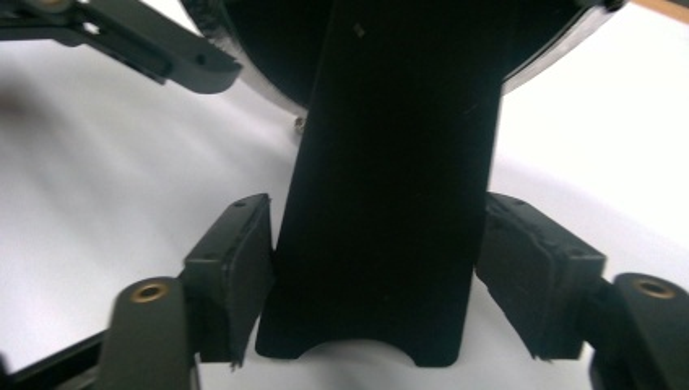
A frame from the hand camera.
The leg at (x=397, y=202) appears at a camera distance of 9 cm.
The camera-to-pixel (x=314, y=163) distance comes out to 9 cm.
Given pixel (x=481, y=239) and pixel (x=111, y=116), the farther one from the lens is pixel (x=111, y=116).
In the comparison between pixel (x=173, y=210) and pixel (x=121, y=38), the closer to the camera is pixel (x=121, y=38).
